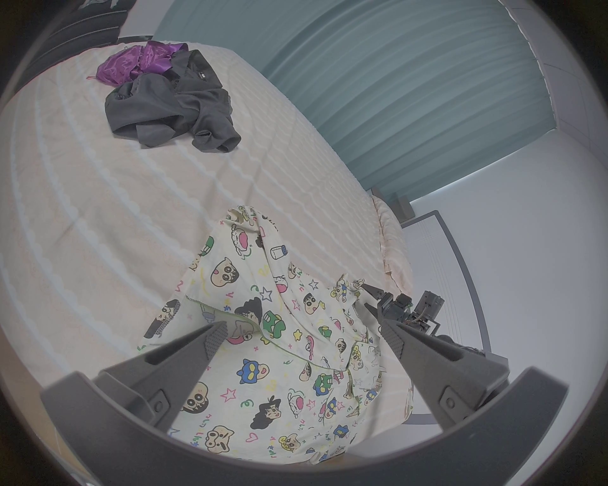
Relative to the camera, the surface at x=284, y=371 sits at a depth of 23.7 centimeters.
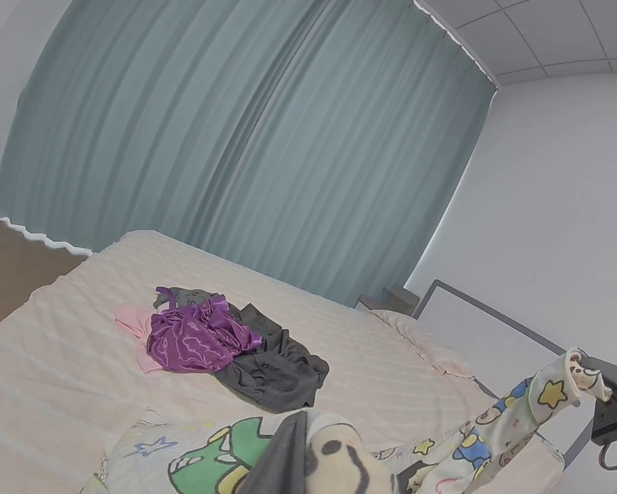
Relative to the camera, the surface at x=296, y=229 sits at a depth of 179.9 centimeters.
